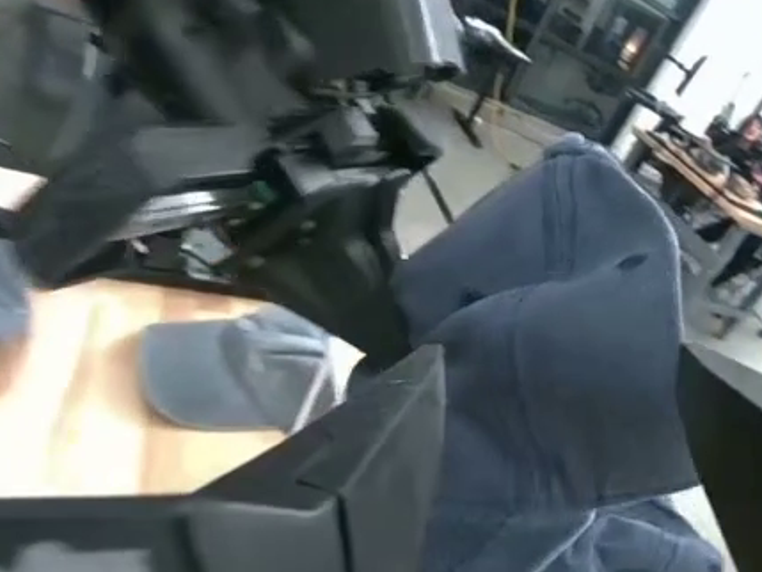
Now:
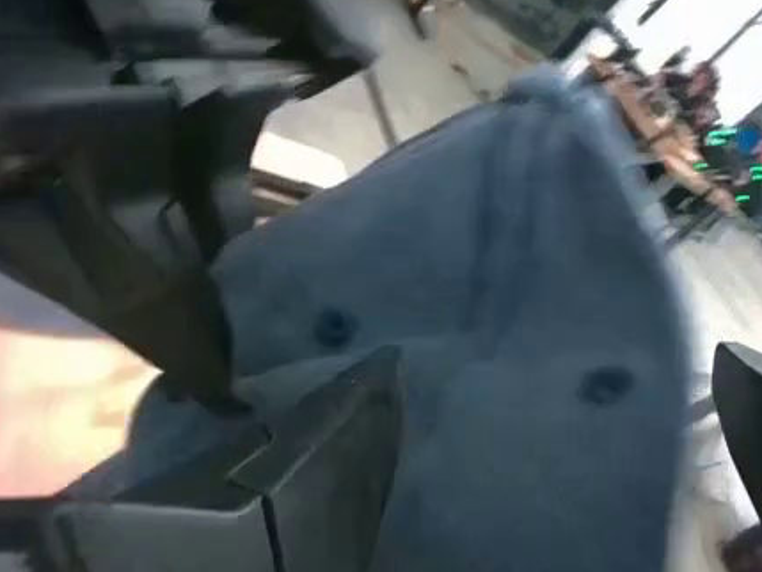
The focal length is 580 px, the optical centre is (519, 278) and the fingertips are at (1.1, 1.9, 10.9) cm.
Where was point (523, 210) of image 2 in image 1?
[570, 210]
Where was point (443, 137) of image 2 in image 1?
[512, 184]
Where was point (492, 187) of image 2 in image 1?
[549, 201]
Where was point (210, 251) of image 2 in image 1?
[387, 273]
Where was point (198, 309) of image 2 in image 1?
[386, 307]
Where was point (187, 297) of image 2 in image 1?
[381, 301]
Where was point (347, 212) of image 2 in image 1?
[465, 234]
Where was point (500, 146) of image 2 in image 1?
[549, 178]
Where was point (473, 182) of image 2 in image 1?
[537, 200]
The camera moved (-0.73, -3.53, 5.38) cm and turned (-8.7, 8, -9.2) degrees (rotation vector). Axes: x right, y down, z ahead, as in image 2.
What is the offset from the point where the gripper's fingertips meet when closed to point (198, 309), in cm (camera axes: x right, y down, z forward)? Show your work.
Match in image 1: (386, 307)
Lens distortion: small
Without the rotation = (386, 307) rotated by (8.7, -8, 9.2) degrees = (300, 189)
Parallax in y = 189 − 309 = -120 px
Pixels from centre = 189 − 278 = -89 px
Depth = (focal length × move down − pixels from centre × move ahead) / parallax = (580 × (-3.53) − (-89) × 5.38) / (-120) = (-2047.4 − (-478.82)) / (-120) = -1568.58 / (-120) = 13.1 cm
Right of the camera = (x − centre x) × depth / focal length = (198 − 519) × 13.1 / 580 = -7.3 cm
Down from the camera = (y − centre y) × depth / focal length = (309 − 278) × 13.1 / 580 = 0.7 cm
Offset = (right, down, depth) − fingertips = (-7.3, 0.7, 13.1) − (1.1, 1.9, 10.9) = (-8.4, -1.2, 2.2) cm
Between the fingers? no
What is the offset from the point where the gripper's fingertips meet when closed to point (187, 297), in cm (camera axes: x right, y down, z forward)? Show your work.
Match in image 1: (381, 301)
Lens distortion: small
Without the rotation = (381, 301) rotated by (8.7, -8, 9.2) degrees = (296, 181)
Parallax in y = 181 − 297 = -116 px
Pixels from centre = 181 − 278 = -97 px
Depth = (focal length × move down − pixels from centre × move ahead) / parallax = (580 × (-3.53) − (-97) × 5.38) / (-116) = (-2047.4 − (-521.86)) / (-116) = -1525.54 / (-116) = 13.2 cm
Right of the camera = (x − centre x) × depth / focal length = (187 − 519) × 13.2 / 580 = -7.6 cm
Down from the camera = (y − centre y) × depth / focal length = (297 − 278) × 13.2 / 580 = 0.4 cm
Offset = (right, down, depth) − fingertips = (-7.6, 0.4, 13.2) − (1.1, 1.9, 10.9) = (-8.7, -1.5, 2.3) cm
Between the fingers? no
